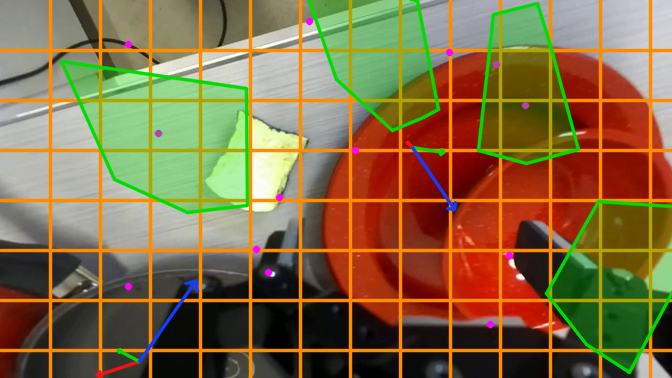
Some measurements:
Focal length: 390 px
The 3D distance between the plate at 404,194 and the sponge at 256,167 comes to 12 centimetres.
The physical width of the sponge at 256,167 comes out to 5 centimetres.
